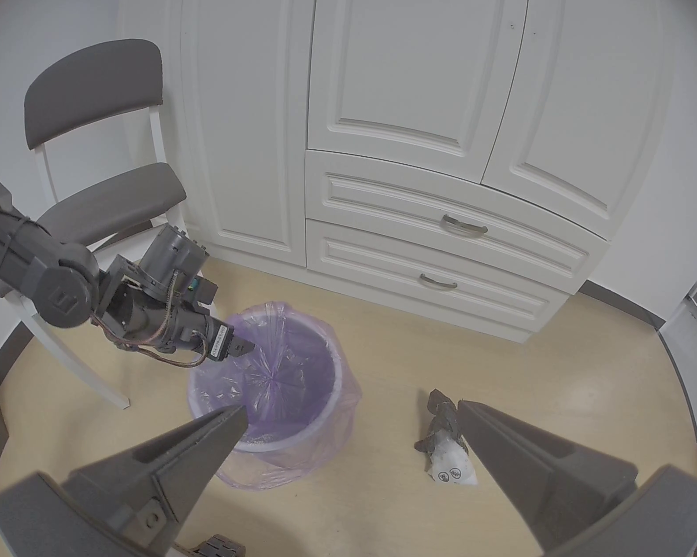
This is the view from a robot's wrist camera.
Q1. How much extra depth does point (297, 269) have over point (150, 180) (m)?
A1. 0.417 m

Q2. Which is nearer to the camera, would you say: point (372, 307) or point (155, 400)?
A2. point (155, 400)

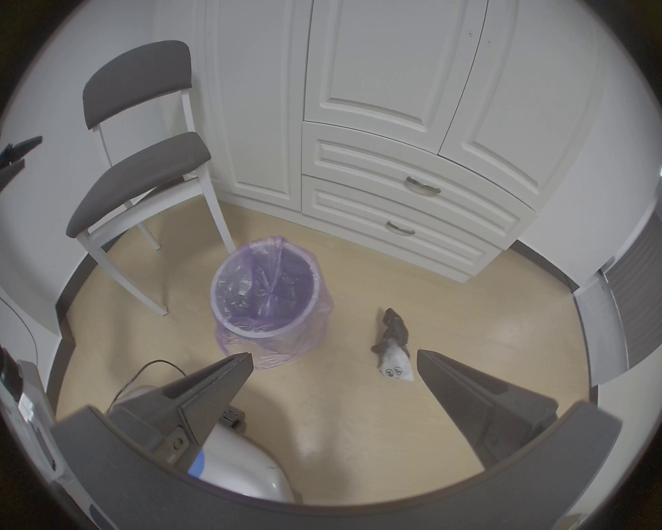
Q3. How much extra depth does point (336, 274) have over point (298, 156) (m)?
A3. 0.130 m

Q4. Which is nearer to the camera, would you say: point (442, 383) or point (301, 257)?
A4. point (442, 383)

